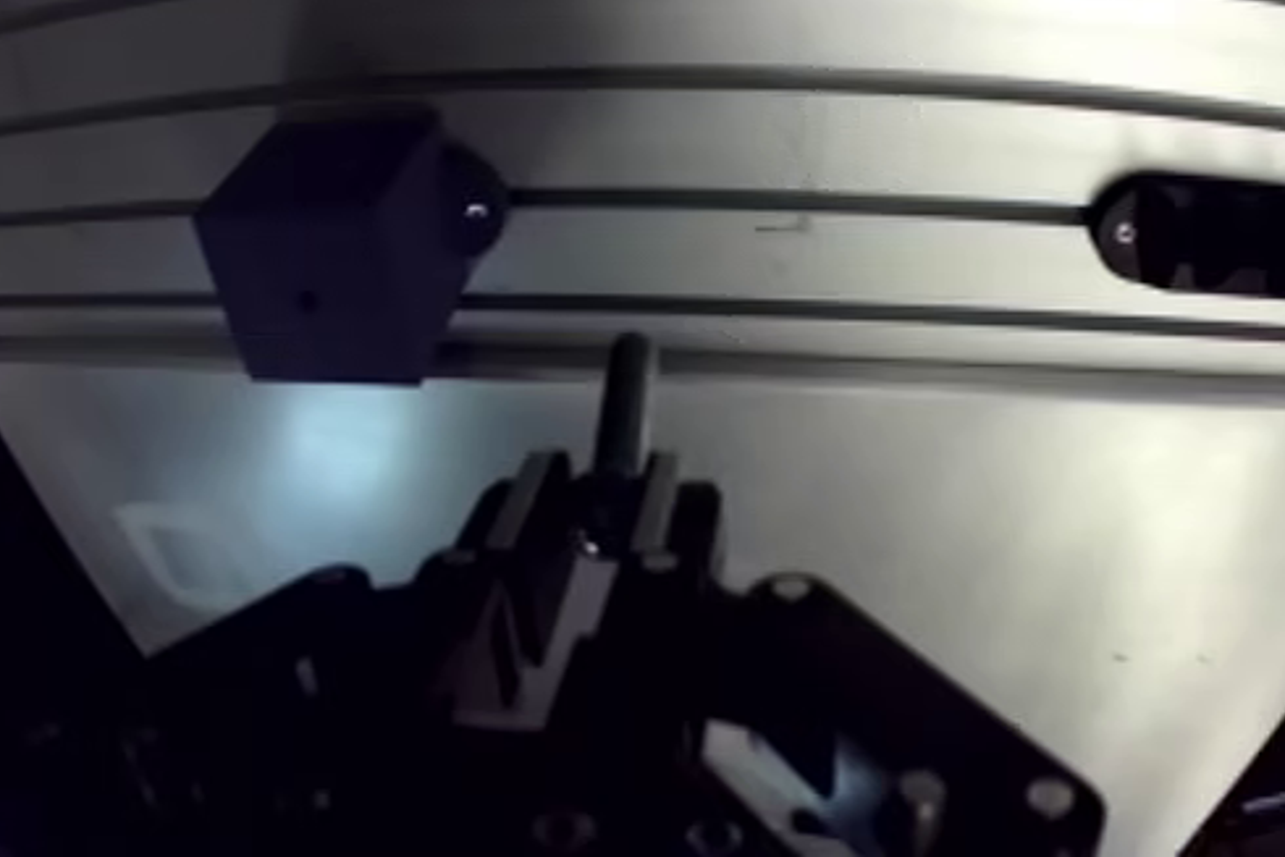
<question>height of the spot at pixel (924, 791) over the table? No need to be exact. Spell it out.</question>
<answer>twenty-eight centimetres</answer>
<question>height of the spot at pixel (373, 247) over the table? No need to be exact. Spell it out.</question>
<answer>seven centimetres</answer>
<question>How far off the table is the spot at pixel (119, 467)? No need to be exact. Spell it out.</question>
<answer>zero centimetres</answer>
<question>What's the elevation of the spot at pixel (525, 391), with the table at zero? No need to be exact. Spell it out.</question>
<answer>zero centimetres</answer>
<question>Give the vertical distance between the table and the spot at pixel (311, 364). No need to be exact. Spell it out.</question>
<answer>seven centimetres</answer>
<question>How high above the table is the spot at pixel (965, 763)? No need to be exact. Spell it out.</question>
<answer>twenty-eight centimetres</answer>
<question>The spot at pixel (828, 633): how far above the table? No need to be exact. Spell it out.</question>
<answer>twenty-five centimetres</answer>
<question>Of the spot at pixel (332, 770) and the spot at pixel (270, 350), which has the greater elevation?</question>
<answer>the spot at pixel (332, 770)</answer>
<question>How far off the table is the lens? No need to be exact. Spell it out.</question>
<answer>thirty-three centimetres</answer>
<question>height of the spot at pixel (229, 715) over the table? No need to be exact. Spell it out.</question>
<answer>twenty-eight centimetres</answer>
